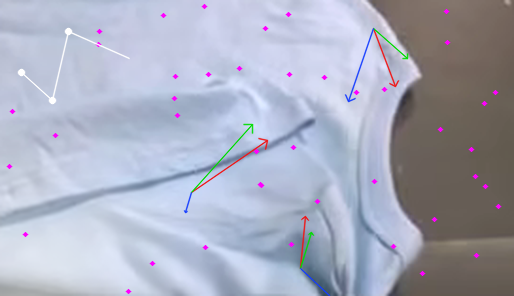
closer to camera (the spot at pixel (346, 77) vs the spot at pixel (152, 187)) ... The spot at pixel (152, 187).
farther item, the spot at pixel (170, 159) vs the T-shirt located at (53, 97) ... The T-shirt located at (53, 97).
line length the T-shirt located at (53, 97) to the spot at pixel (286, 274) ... 7.4 inches.
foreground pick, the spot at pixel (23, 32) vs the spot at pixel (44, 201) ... The spot at pixel (44, 201).
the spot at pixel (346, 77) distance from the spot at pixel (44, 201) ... 7.4 inches.
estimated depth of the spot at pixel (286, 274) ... 10.5 inches.
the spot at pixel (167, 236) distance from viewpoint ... 11.0 inches.
